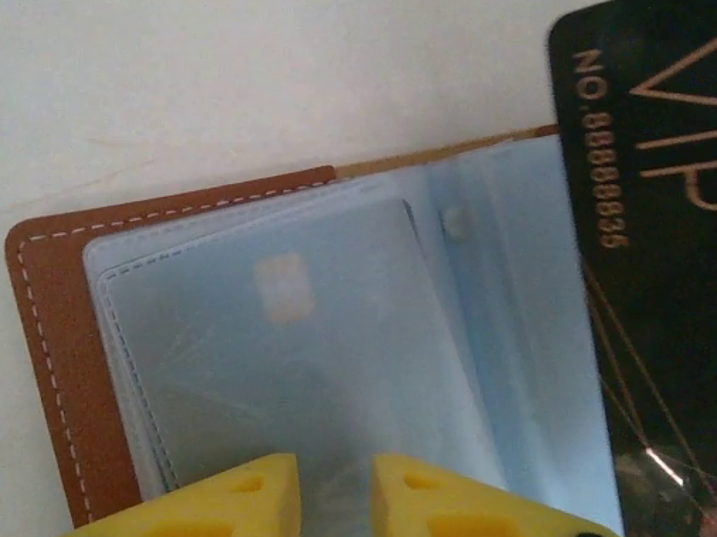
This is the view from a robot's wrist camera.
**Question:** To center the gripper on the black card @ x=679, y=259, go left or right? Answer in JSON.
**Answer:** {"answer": "right"}

